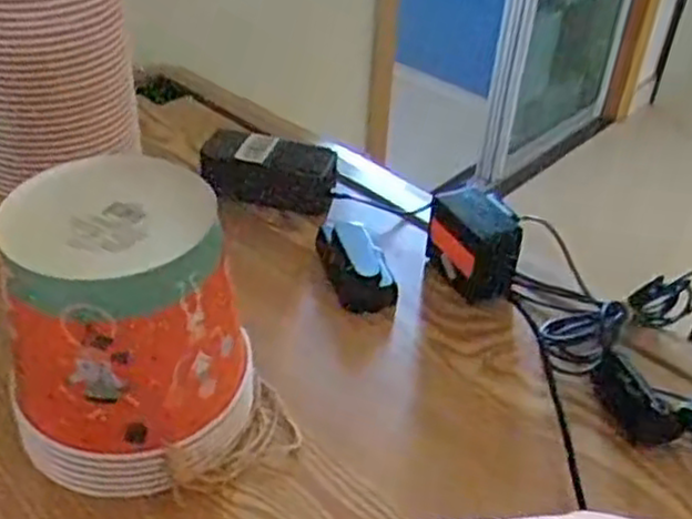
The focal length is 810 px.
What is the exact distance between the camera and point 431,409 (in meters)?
0.614

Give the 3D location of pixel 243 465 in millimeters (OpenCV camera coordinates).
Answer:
(-70, 141, 552)

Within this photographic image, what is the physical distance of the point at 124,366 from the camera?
47.2cm

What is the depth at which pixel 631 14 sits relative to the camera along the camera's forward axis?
215.1cm

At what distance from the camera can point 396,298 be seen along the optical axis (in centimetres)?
68.5

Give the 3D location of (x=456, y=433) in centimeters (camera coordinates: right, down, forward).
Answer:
(8.2, 12.8, 59.2)

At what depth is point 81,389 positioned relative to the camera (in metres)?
0.481

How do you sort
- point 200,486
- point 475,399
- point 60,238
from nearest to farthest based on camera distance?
point 60,238
point 200,486
point 475,399

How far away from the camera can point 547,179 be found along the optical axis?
8.376 feet

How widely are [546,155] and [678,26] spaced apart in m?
0.508

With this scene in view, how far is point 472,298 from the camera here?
2.248ft

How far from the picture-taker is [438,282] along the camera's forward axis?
27.57 inches

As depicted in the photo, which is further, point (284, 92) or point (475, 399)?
point (284, 92)

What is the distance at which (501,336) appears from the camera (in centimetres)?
65.6

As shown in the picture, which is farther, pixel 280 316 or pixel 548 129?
pixel 548 129

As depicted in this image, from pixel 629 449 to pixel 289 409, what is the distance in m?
0.247

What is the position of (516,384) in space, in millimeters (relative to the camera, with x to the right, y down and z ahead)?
(133, 97, 624)

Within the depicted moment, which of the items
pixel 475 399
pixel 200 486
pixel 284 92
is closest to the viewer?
pixel 200 486

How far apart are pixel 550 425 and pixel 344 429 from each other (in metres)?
0.152

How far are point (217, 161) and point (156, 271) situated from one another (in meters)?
0.330

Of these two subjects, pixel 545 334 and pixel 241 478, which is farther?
pixel 545 334

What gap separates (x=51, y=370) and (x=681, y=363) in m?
0.487

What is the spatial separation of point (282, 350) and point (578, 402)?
0.761 ft
